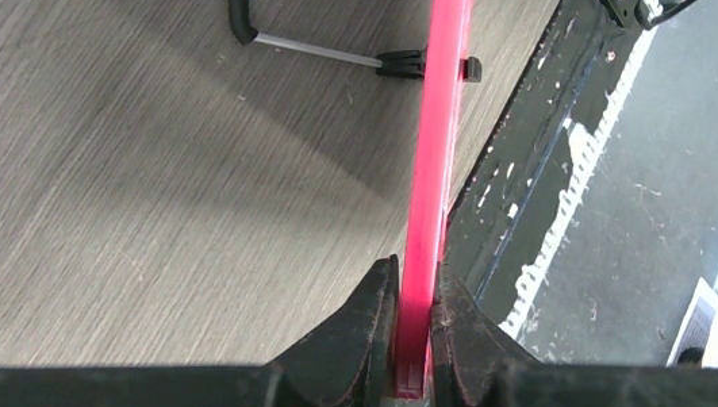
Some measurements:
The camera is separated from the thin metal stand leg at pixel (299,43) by three hundred thirty-seven millimetres.
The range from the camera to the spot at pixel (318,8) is three hundred forty-two millimetres.
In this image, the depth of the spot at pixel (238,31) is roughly three hundred fifteen millimetres.
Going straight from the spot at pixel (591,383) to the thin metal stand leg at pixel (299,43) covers three hundred twenty-four millimetres.
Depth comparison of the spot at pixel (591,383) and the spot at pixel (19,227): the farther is the spot at pixel (19,227).
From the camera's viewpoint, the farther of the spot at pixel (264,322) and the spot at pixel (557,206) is the spot at pixel (557,206).
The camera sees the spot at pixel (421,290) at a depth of one hundred twelve millimetres.
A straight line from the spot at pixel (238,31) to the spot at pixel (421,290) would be two hundred forty-two millimetres long.
